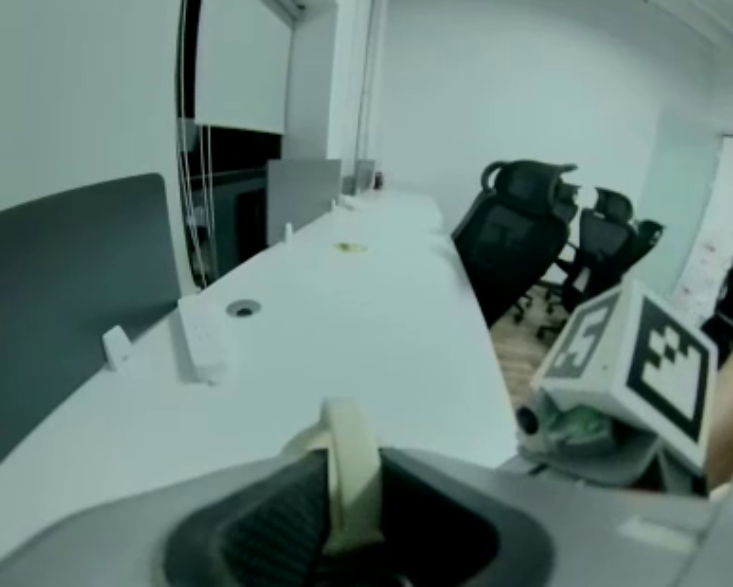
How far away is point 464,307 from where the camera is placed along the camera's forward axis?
66.1 centimetres

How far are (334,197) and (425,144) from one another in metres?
1.610

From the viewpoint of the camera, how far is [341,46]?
1226 mm

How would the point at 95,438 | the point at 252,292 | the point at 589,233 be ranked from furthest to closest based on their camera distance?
1. the point at 589,233
2. the point at 252,292
3. the point at 95,438

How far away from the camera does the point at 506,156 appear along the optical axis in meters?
2.482

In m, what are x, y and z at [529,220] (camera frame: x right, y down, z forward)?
(0.480, -0.218, 0.785)

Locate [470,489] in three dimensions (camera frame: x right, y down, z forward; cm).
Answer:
(3.0, 5.4, 6.8)

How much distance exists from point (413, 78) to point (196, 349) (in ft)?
9.512

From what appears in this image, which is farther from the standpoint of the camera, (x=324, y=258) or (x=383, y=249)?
(x=383, y=249)

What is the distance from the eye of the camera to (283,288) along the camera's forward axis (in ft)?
2.027

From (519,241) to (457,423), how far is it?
0.647 m

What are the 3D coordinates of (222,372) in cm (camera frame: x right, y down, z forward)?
(-19.9, 10.8, 35.8)

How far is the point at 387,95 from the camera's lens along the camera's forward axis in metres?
2.385

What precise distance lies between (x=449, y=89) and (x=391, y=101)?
0.545 metres

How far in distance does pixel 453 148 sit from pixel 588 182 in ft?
4.700

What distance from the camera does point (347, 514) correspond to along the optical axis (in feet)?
0.306

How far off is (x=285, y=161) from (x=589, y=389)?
0.858 metres

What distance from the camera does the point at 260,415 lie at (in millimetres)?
320

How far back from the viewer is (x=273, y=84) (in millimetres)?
1104

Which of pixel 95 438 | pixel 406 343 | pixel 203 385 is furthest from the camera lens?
pixel 406 343

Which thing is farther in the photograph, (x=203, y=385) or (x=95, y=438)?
(x=203, y=385)

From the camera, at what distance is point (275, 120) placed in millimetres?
1209

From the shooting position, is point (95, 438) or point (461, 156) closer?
point (95, 438)
